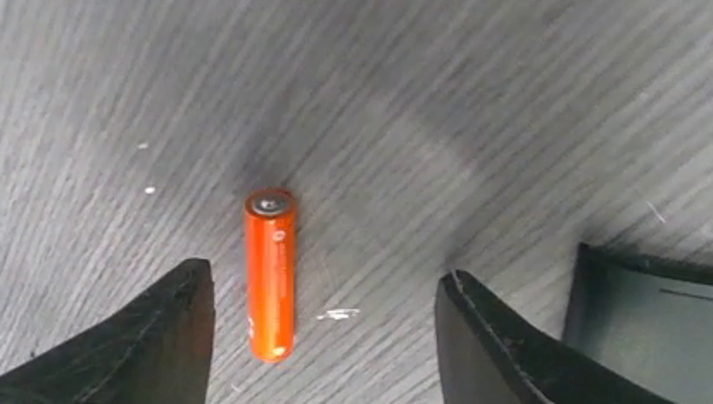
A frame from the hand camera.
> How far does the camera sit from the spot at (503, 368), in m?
0.094
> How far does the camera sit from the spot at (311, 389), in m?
0.190
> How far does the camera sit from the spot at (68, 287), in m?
0.197
